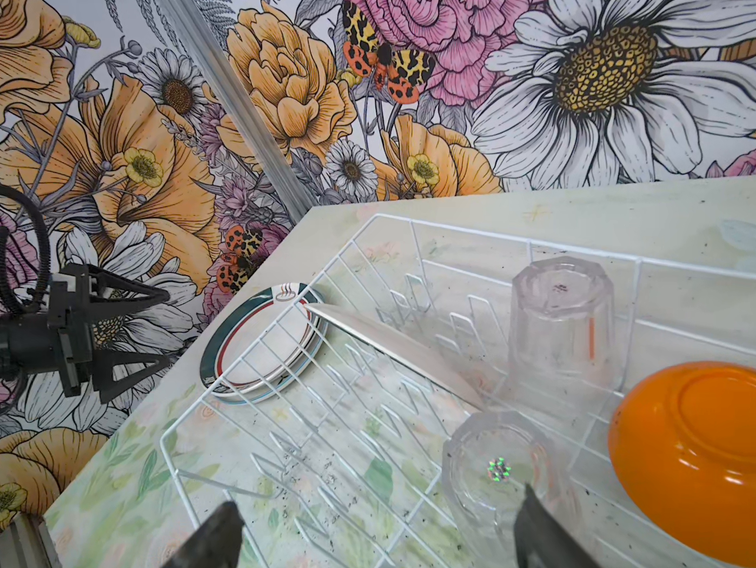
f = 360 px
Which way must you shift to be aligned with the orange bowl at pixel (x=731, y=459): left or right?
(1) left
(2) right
2
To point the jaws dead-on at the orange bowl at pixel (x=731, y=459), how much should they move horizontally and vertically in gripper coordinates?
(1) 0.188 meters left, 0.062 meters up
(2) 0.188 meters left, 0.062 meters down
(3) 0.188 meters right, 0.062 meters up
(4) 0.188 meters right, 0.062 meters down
4
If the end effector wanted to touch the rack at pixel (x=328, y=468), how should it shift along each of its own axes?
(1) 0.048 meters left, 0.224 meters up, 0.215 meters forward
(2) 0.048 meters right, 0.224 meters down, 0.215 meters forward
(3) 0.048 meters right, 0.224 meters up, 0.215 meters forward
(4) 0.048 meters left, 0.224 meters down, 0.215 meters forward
4
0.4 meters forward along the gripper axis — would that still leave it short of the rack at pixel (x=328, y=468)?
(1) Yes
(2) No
2
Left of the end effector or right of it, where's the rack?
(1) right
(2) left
2
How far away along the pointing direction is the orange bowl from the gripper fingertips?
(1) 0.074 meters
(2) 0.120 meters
1
